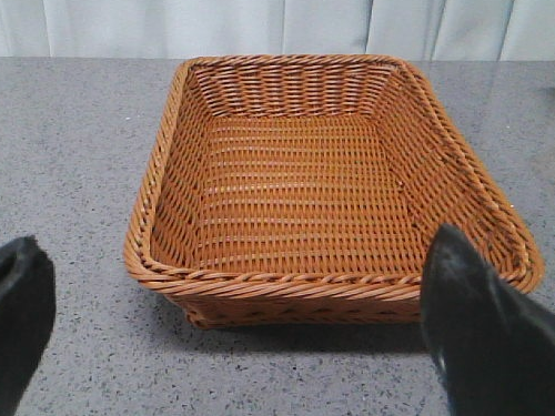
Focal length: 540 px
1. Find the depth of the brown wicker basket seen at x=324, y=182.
47.7 centimetres
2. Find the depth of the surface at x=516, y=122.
60.9 centimetres
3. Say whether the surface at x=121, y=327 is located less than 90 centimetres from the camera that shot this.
yes
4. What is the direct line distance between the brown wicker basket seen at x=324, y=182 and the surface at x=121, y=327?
21.2 centimetres
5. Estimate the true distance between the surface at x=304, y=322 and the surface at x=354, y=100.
29.8 centimetres
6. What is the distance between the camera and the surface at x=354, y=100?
57.7 centimetres
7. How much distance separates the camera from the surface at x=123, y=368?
33.0 centimetres
